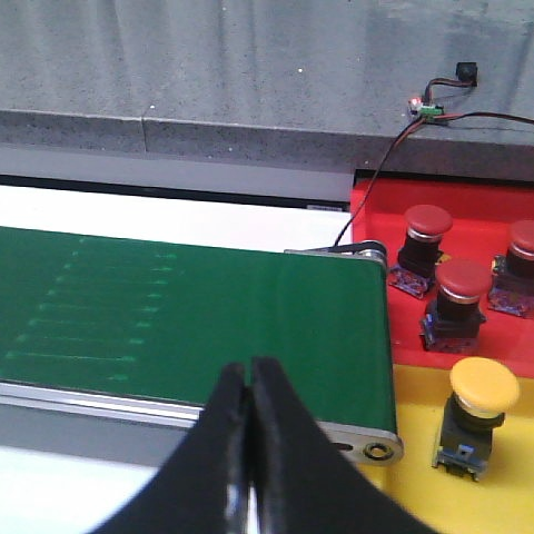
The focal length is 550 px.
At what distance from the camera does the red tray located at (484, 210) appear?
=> 0.568 meters
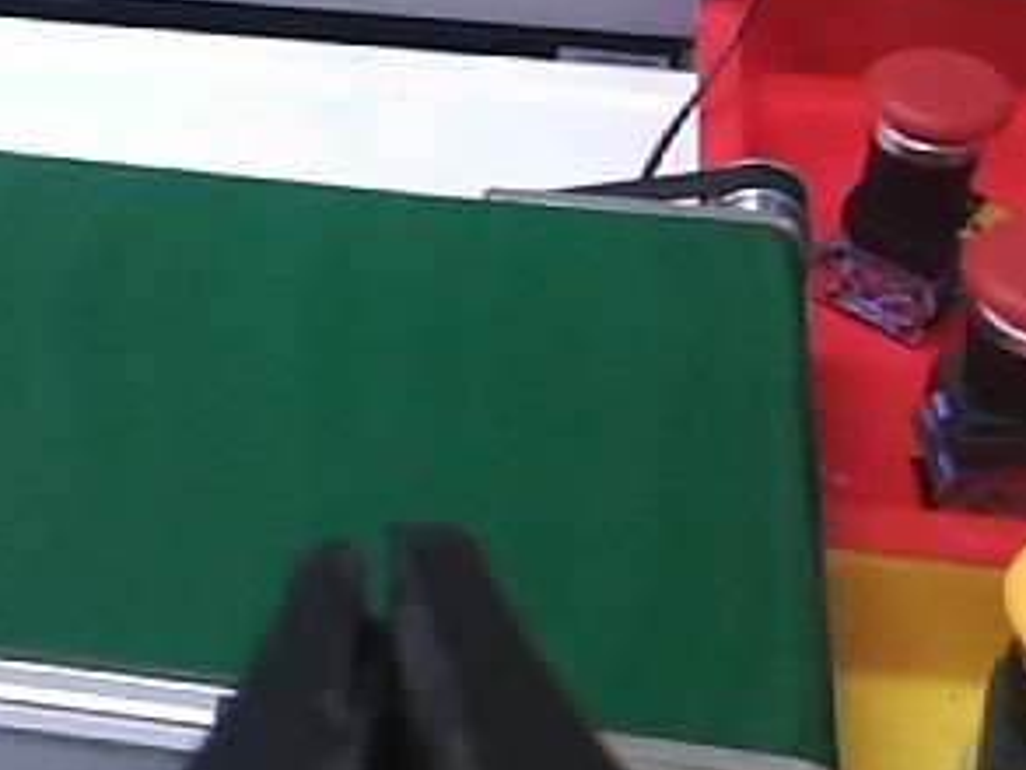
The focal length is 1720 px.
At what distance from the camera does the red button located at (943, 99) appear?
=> 0.443 meters
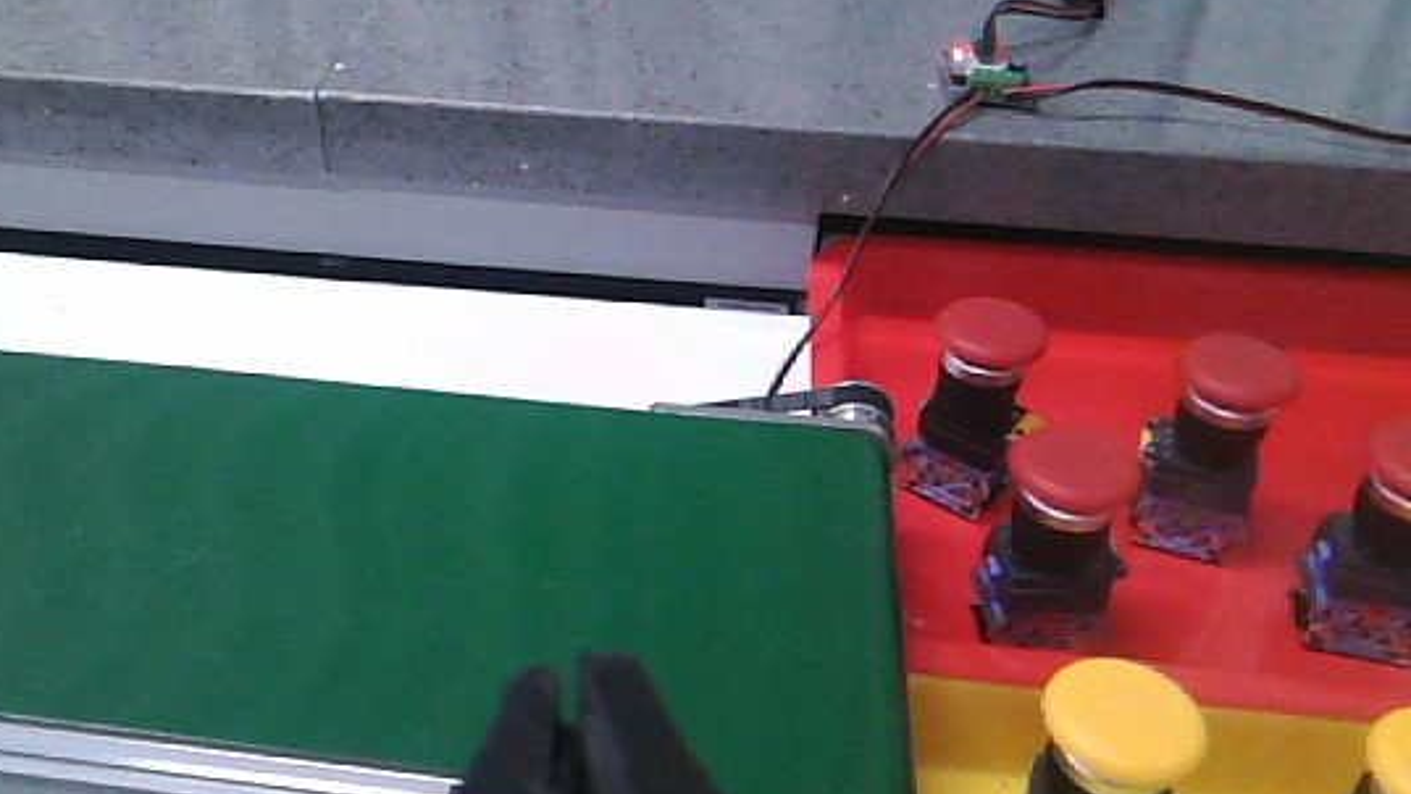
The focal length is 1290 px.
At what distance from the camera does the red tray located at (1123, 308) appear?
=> 0.568 meters
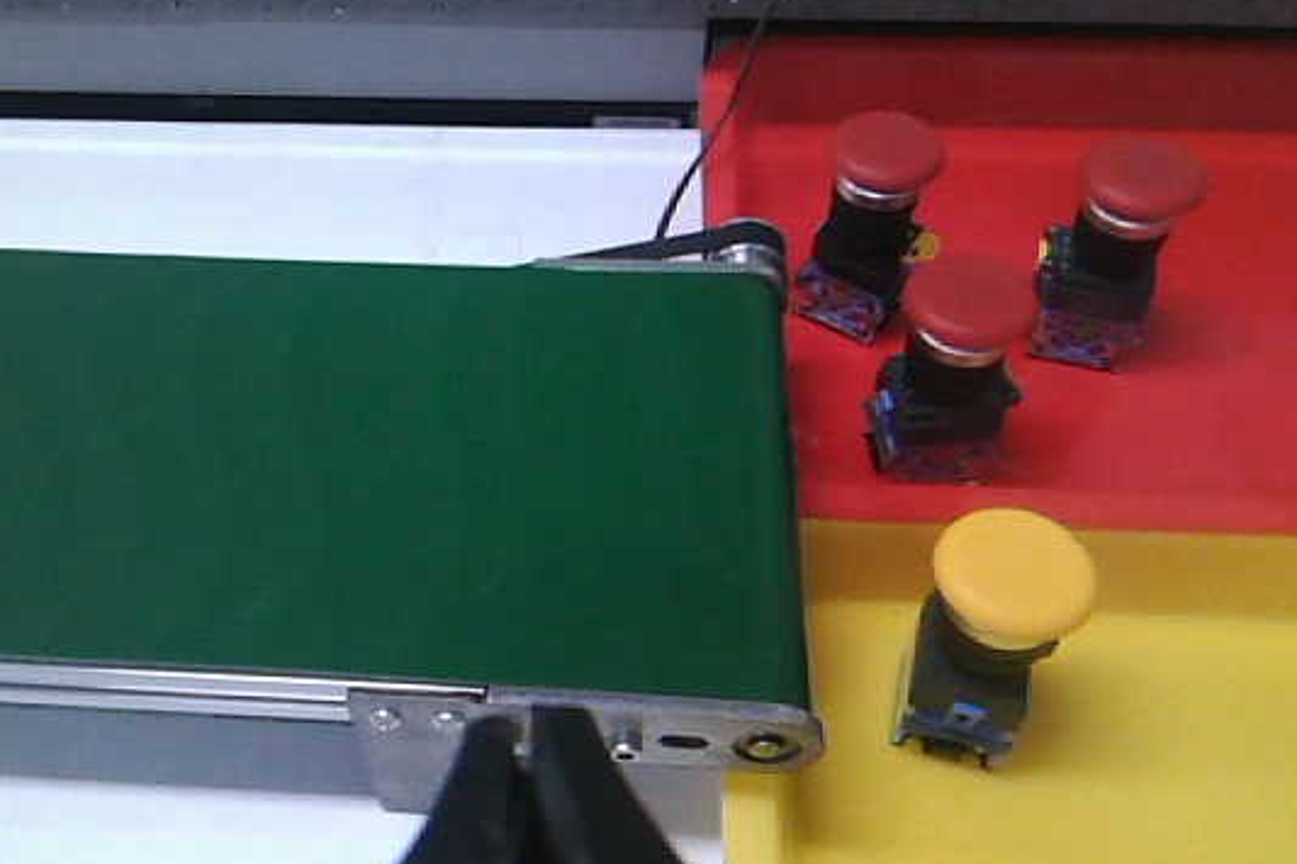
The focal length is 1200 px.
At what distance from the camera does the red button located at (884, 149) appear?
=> 0.395 meters
